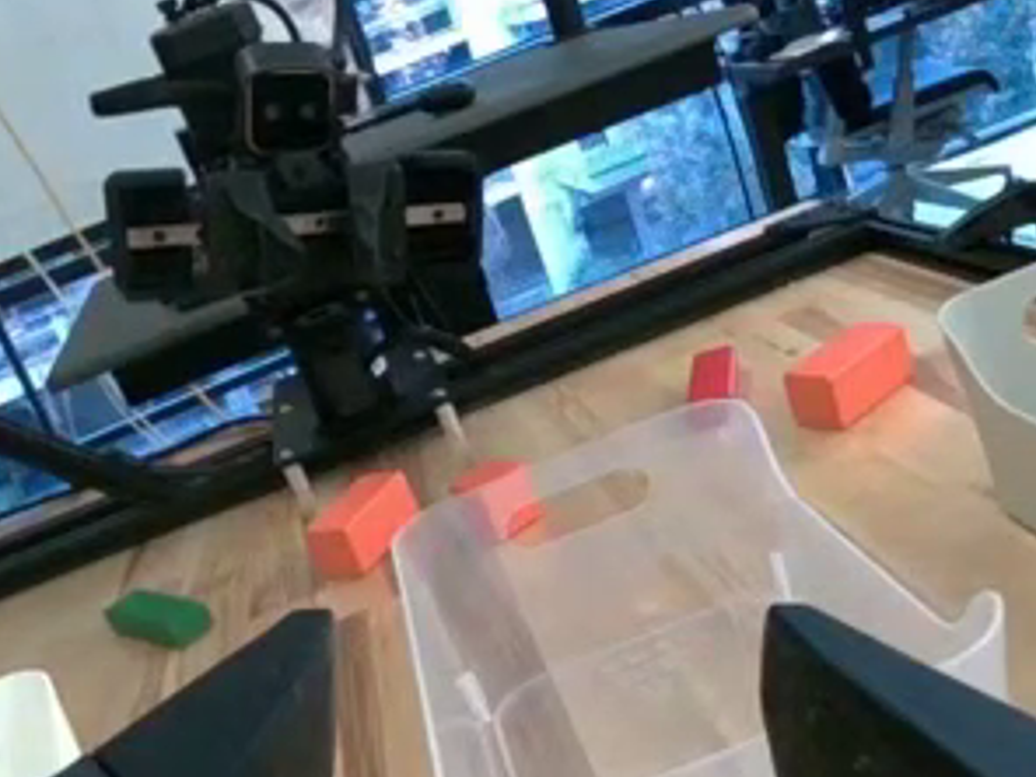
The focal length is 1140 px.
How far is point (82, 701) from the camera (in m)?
0.57
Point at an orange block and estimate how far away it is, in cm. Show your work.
Location: (859, 365)
Edges: (794, 413), (904, 337)
Size in pixels = sqrt((904 - 794)^2 + (413 - 337)^2) = 134 px
Actual size ≈ 6.8 cm
Distance from the camera = focal length * actual size / size in pixels = 1140 * 6.8 / 134 = 57.9 cm
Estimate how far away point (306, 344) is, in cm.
73.0
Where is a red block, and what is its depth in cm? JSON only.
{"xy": [719, 369], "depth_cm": 64.0}
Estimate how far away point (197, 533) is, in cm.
73.3
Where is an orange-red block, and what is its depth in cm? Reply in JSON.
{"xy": [498, 484], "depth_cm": 43.3}
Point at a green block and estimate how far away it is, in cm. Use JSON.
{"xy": [166, 617], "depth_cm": 59.8}
